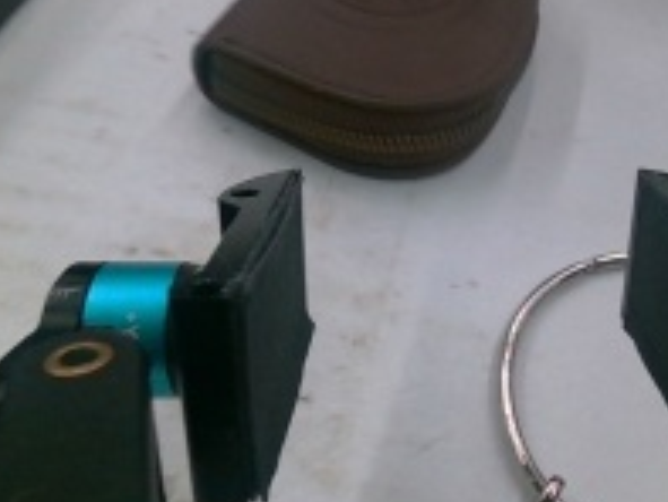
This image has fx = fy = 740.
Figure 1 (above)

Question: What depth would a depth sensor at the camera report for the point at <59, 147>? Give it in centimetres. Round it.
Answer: About 21 cm.

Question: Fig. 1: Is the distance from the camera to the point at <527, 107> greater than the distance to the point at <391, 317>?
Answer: Yes

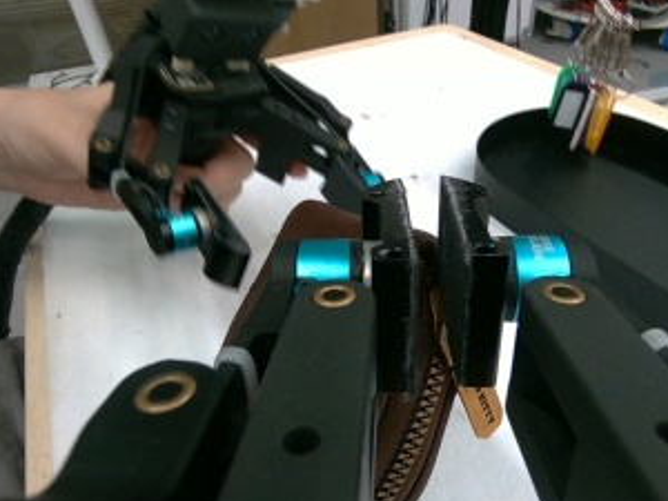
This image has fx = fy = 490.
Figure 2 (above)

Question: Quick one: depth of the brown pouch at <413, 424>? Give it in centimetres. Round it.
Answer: Estimated at 10 cm.

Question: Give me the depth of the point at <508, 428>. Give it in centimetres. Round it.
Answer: It's roughly 21 cm from the lens.

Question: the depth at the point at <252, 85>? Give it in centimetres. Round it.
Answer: Roughly 23 cm from the viewpoint.

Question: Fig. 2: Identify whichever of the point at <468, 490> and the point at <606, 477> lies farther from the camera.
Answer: Looks like the point at <468, 490>.

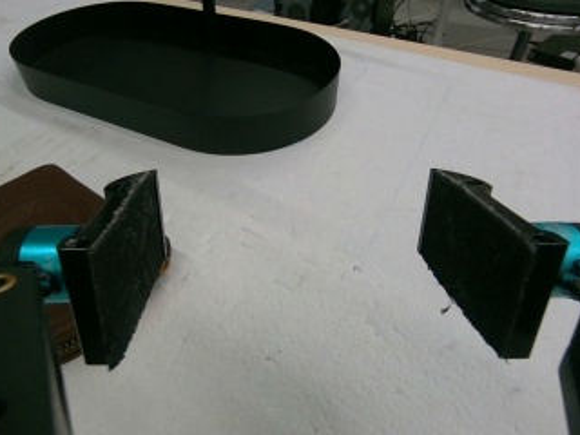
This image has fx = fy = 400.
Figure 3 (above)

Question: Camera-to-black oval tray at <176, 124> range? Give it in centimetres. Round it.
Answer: It's about 25 cm away.

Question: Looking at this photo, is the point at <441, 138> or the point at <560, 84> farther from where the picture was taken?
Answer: I'd go with the point at <560, 84>.

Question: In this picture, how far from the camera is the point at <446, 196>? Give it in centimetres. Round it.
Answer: It's about 10 cm away.

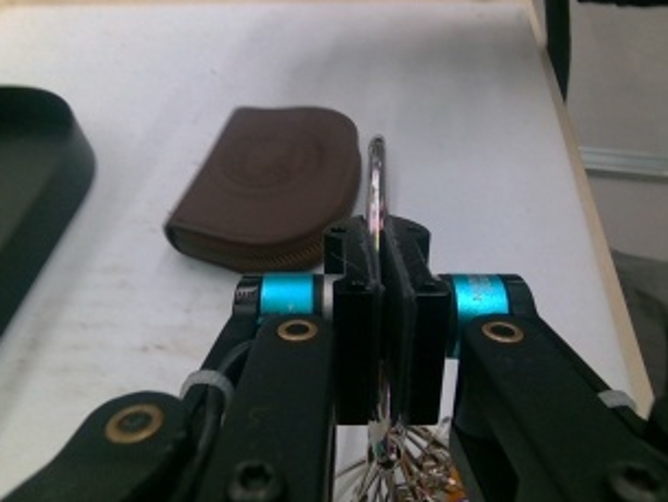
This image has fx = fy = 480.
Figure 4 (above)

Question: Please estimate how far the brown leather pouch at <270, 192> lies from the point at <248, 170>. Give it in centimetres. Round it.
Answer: I get 2 cm.

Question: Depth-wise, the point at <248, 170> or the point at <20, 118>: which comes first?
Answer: The point at <248, 170>, I think.

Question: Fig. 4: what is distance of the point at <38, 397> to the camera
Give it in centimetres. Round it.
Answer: Close to 20 cm.

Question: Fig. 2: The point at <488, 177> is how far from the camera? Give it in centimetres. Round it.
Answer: Looks like 32 cm.

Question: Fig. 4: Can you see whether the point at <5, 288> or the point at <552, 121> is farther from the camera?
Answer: The point at <552, 121>.

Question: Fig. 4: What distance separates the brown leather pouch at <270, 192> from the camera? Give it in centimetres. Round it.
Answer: It's roughly 23 cm from the lens.

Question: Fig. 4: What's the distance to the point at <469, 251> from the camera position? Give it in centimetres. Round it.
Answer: Estimated at 24 cm.

